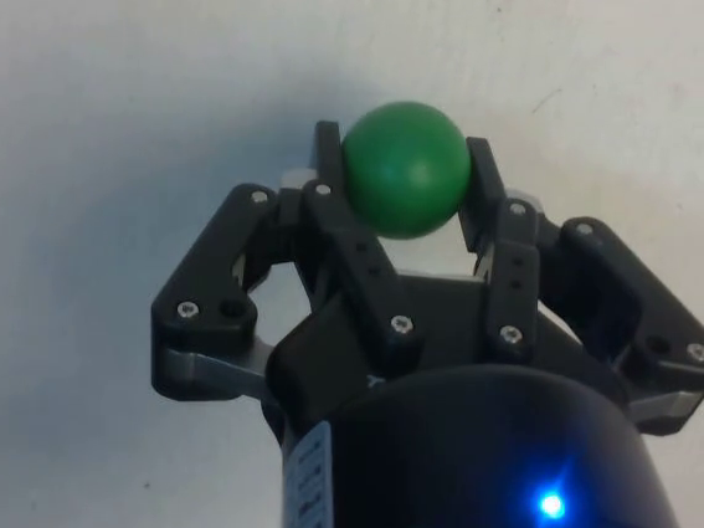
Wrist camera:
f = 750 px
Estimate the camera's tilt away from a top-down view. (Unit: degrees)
Approximately 35 deg.
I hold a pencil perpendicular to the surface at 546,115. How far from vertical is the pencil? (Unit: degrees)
Approximately 0 deg.
